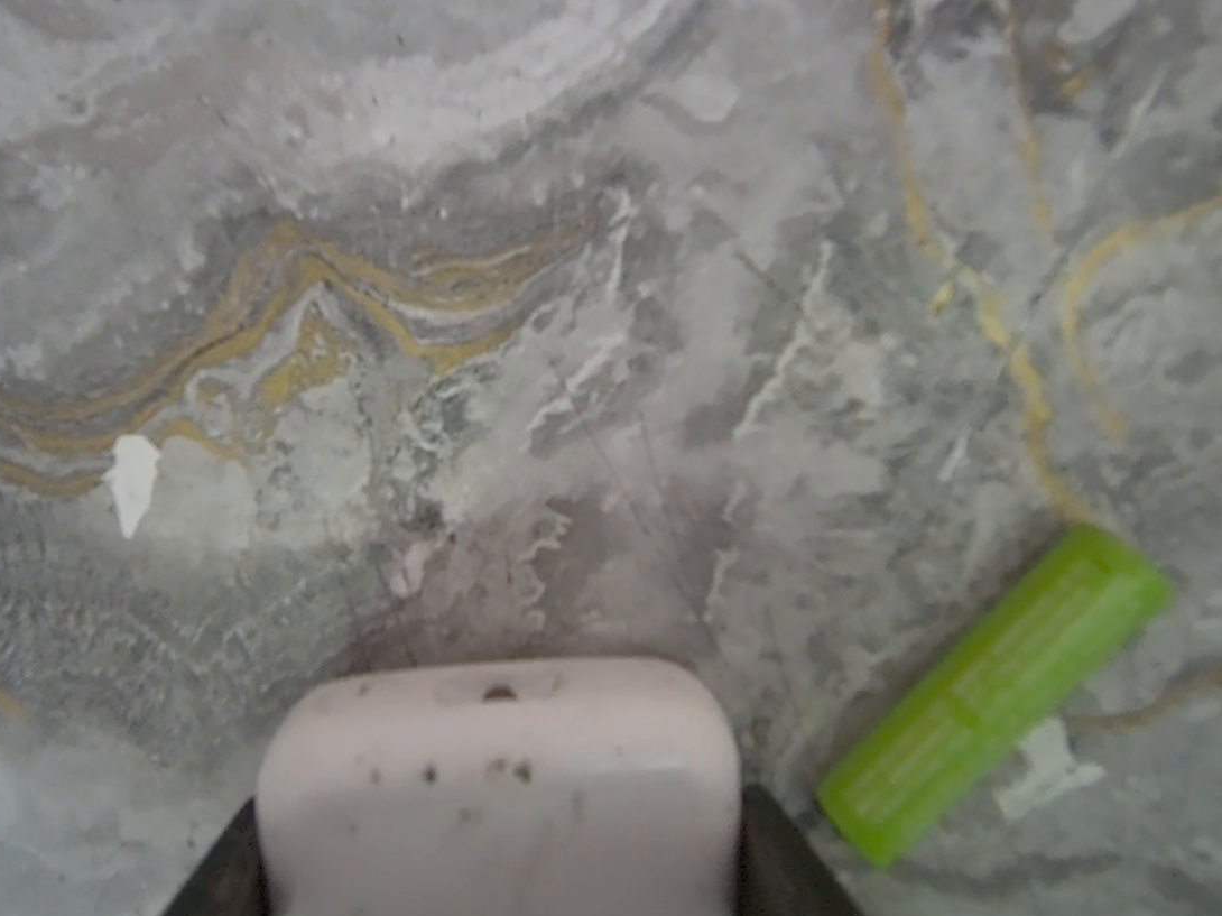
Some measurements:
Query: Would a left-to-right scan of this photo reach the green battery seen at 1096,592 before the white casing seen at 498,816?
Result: no
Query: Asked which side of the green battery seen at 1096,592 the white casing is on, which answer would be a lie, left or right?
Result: right
